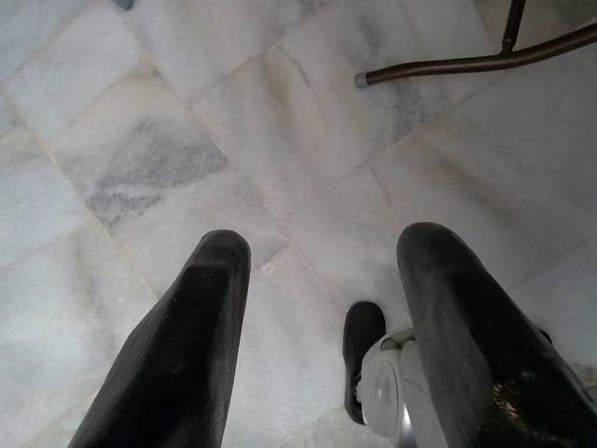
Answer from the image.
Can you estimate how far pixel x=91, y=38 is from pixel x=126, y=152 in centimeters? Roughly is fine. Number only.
22

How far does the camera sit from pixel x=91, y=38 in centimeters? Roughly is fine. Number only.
69

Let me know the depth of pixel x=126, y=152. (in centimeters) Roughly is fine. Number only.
67

